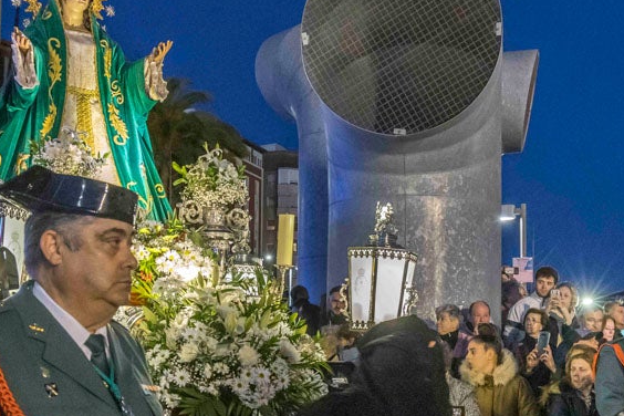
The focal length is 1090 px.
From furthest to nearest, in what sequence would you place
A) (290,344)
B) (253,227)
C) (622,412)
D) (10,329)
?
(253,227) → (622,412) → (290,344) → (10,329)

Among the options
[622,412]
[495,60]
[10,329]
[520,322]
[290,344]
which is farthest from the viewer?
[495,60]

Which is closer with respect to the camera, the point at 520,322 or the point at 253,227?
the point at 520,322

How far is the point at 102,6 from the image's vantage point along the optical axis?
11.5 meters

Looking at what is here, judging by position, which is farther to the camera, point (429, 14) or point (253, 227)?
point (253, 227)

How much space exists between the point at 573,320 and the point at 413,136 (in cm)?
396

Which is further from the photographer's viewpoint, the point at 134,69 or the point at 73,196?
the point at 134,69

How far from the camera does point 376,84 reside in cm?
1511

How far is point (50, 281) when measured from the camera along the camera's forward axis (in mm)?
2700

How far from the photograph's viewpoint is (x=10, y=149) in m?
10.6

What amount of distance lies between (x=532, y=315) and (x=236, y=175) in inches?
132

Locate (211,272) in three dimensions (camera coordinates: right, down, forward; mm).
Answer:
(-591, 383, 6385)

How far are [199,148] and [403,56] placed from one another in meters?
17.9

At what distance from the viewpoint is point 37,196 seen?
272 cm

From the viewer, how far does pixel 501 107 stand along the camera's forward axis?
1598 centimetres

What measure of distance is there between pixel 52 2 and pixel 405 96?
557 cm

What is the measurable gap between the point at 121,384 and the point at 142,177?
8.48 metres

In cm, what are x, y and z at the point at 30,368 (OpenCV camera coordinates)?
(-66, 38, 251)

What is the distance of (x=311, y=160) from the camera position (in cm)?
1701

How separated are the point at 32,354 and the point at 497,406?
571 centimetres

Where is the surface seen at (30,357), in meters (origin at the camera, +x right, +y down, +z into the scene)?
(-0.66, 0.35, 2.53)

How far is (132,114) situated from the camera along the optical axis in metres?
11.3

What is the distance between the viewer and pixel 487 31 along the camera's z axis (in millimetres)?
15183
